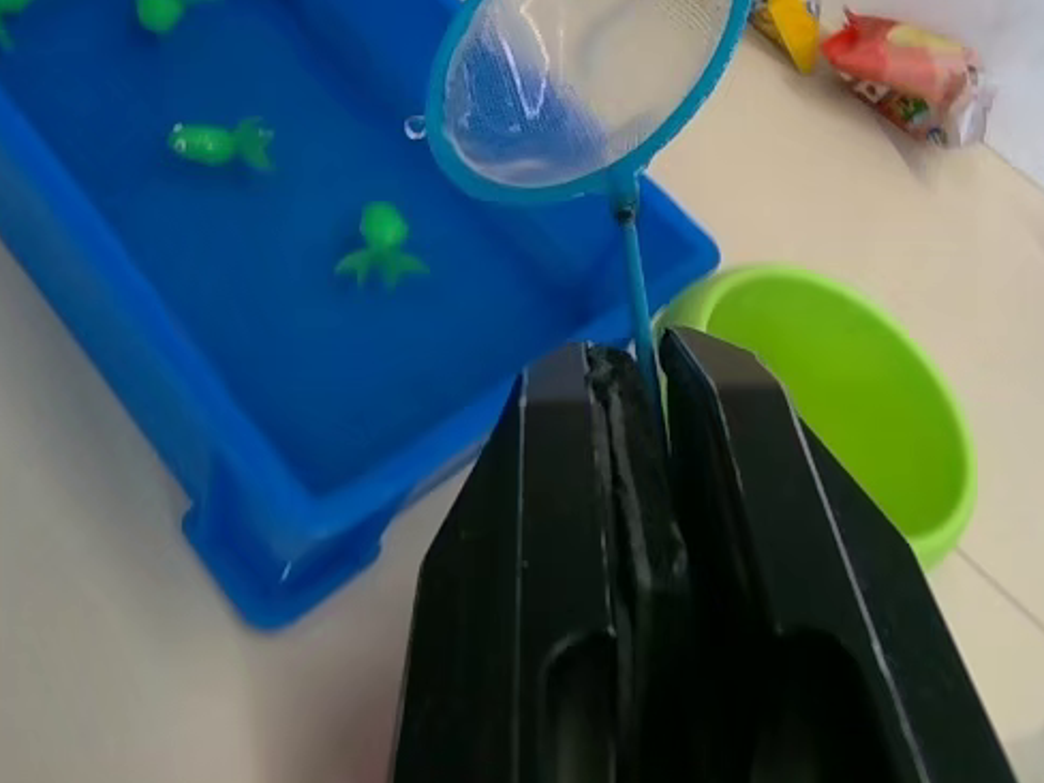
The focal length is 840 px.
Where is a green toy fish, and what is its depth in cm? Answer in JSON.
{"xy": [384, 227], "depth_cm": 33.2}
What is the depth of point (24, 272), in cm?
27.7
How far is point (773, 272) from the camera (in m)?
0.290
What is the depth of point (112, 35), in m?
0.335
